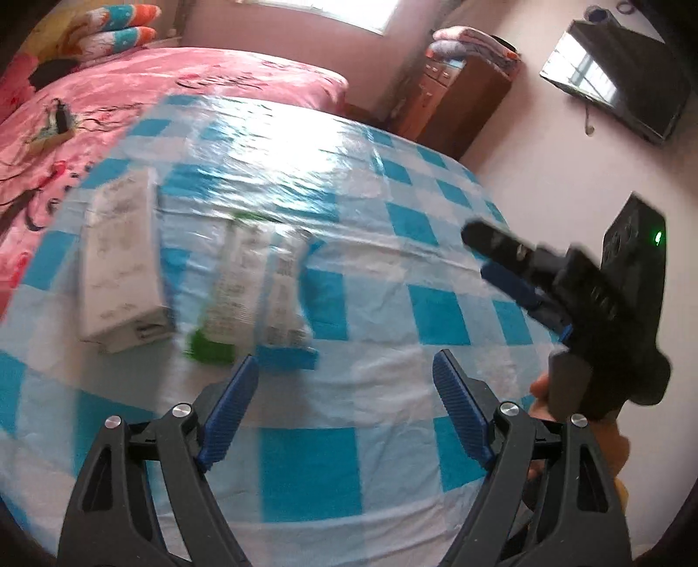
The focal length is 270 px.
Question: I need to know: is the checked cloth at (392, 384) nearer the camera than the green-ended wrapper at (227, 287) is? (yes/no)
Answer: No.

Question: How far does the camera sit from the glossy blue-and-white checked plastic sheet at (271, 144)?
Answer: 276 mm.

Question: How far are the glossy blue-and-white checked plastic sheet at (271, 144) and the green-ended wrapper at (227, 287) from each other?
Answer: 227 mm.

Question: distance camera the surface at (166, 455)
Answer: 48 mm.

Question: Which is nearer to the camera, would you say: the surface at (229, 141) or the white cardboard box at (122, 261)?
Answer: The white cardboard box at (122, 261).

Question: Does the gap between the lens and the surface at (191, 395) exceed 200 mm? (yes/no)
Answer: No.

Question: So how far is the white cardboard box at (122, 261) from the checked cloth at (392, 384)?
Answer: 178 mm.

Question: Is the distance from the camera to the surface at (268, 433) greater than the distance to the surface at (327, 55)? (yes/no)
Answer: No.

